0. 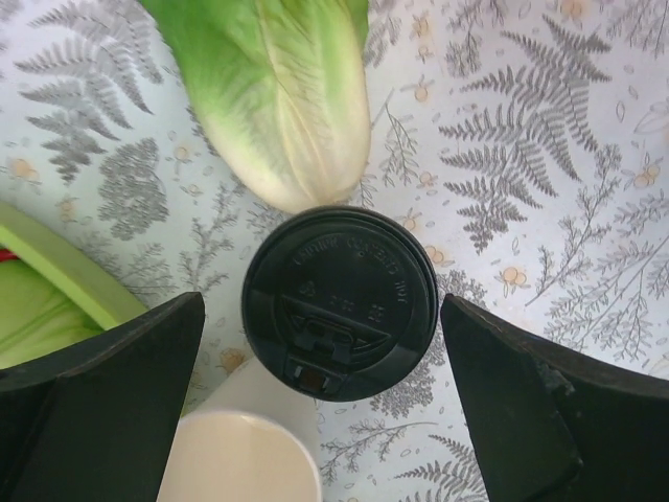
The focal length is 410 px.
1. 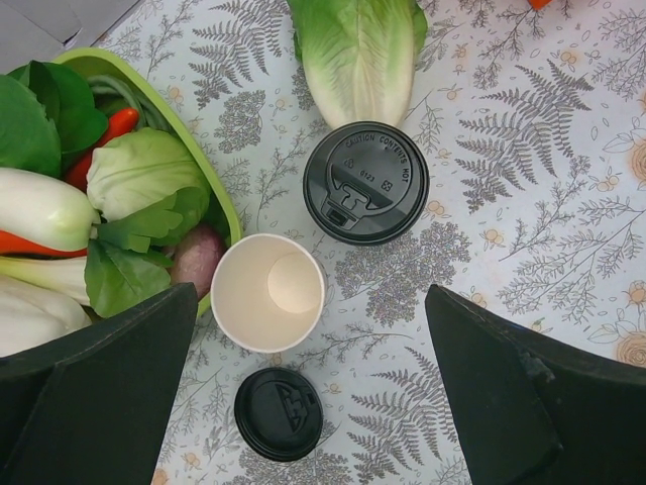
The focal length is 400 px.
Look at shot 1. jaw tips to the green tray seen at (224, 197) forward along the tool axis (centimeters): 16
